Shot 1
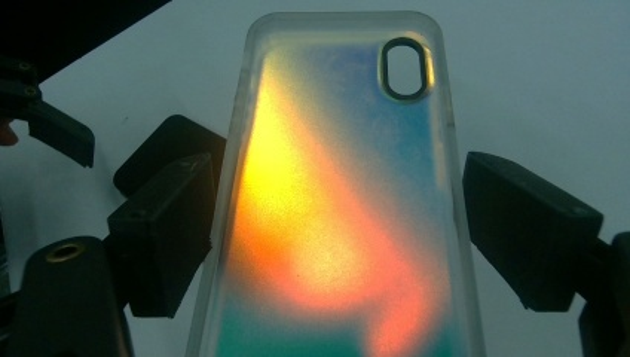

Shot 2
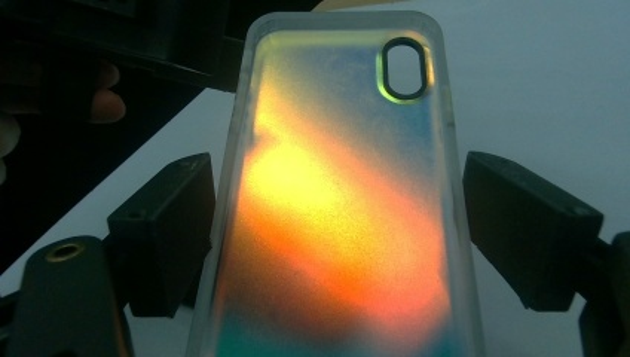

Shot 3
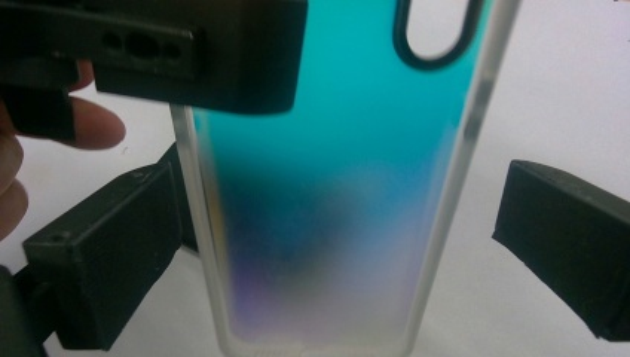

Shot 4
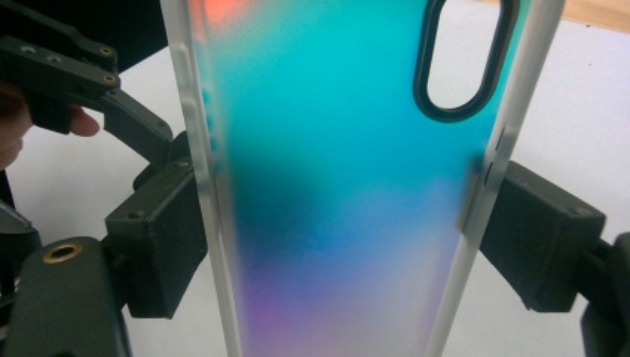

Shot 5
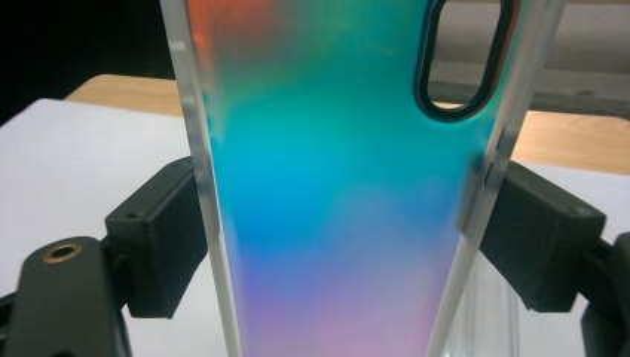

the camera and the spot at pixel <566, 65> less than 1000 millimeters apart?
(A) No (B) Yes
A

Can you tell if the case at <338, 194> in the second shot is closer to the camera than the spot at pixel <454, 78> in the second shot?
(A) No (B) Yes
B

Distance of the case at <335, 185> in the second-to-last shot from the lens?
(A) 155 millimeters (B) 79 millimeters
B

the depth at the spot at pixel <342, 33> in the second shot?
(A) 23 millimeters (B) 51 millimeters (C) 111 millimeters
C

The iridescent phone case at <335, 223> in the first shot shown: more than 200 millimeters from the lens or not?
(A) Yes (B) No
B

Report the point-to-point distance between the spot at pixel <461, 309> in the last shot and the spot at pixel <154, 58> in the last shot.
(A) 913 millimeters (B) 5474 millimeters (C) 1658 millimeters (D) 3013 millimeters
C

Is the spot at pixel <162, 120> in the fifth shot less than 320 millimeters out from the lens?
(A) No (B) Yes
A

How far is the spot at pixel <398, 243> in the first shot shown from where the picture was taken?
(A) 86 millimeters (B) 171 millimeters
A

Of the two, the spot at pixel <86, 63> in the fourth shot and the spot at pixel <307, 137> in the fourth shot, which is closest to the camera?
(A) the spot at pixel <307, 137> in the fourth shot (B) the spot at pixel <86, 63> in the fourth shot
A

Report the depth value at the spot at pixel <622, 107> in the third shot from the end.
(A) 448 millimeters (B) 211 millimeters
B

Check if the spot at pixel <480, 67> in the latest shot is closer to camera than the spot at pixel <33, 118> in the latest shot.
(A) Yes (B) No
B

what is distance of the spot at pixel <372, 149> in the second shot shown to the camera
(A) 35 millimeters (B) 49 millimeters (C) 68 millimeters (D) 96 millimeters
D

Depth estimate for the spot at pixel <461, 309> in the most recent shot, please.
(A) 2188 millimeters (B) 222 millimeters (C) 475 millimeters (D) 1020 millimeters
B

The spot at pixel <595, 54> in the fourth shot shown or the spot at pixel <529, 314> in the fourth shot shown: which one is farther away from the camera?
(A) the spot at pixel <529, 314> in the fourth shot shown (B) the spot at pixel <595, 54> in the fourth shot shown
B

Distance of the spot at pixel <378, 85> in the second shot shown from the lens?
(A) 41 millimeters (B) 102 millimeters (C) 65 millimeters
B

